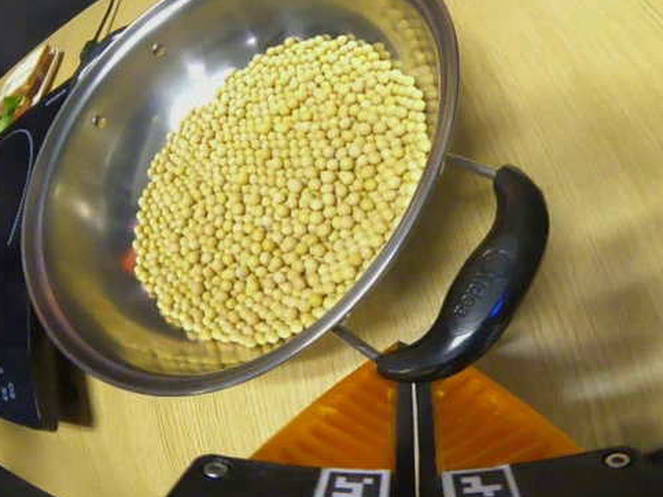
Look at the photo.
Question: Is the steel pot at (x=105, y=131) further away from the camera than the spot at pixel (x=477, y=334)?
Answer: Yep.

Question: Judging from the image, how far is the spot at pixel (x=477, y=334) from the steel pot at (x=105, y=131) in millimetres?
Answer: Around 259 millimeters.

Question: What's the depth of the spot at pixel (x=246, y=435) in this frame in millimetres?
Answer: Around 199 millimeters.

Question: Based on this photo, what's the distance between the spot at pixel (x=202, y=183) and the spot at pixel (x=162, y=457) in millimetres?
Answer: Around 185 millimeters.

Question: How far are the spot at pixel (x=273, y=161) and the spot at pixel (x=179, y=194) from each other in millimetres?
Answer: Around 66 millimeters.

